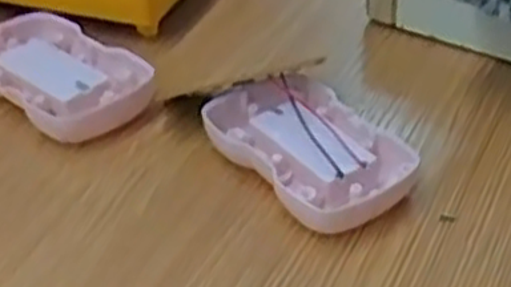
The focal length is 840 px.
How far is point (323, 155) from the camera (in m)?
0.33
